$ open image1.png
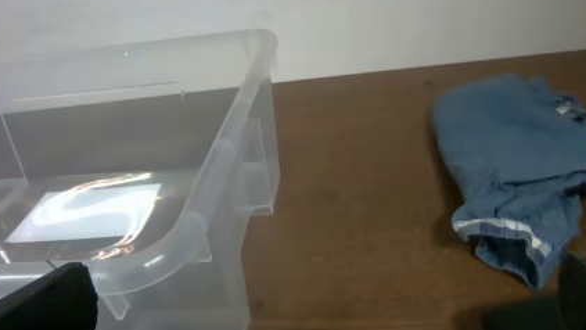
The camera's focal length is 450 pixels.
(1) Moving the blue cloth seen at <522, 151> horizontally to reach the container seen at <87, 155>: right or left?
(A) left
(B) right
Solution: A
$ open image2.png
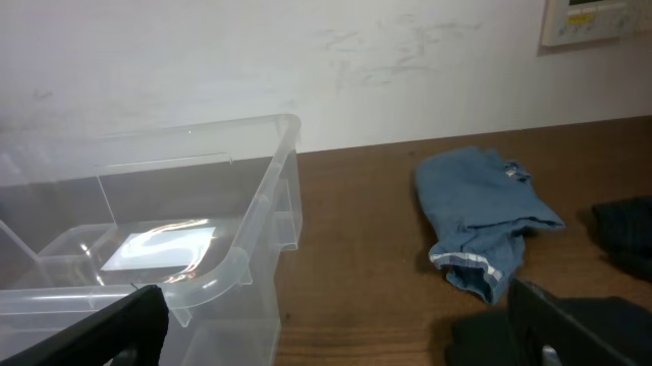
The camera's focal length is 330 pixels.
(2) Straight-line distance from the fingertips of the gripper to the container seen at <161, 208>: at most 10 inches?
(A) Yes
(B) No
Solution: B
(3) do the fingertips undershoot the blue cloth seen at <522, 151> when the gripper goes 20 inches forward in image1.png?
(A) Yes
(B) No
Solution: B
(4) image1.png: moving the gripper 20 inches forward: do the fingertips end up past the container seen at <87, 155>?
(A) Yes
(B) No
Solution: A
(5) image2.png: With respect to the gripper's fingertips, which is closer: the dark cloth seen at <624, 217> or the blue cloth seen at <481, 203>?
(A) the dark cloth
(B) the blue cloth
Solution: B
